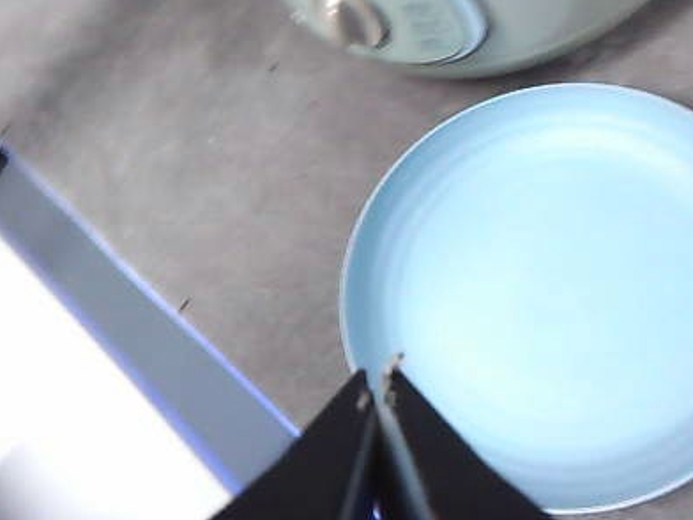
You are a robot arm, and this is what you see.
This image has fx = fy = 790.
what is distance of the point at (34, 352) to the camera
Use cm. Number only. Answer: 51.8
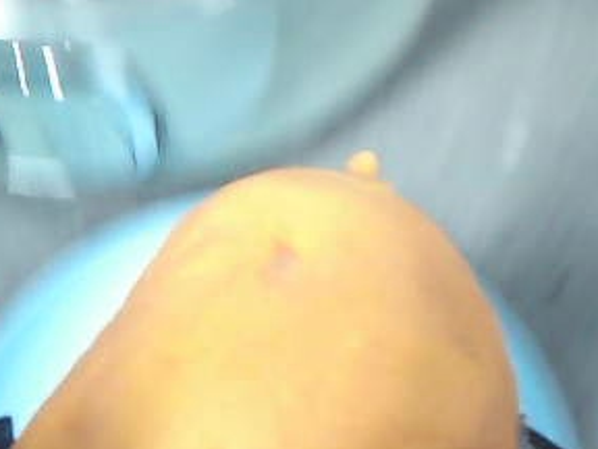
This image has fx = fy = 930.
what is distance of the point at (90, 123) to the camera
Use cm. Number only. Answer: 26.7
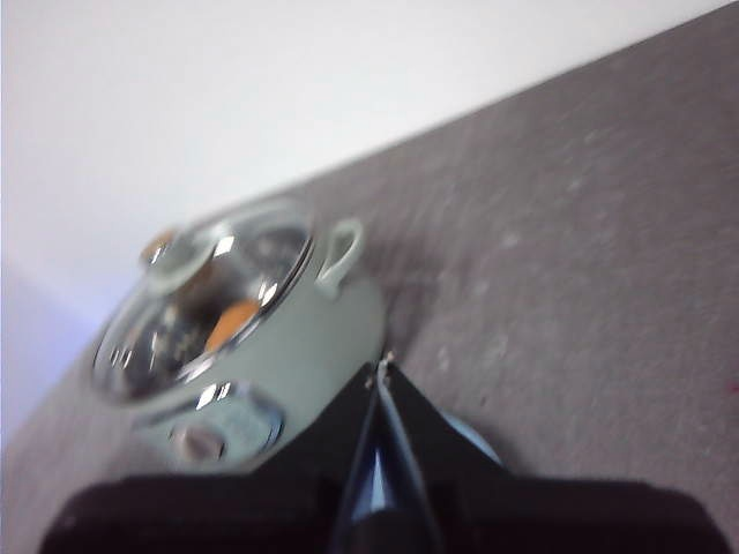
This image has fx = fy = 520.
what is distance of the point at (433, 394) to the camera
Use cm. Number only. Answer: 42.6
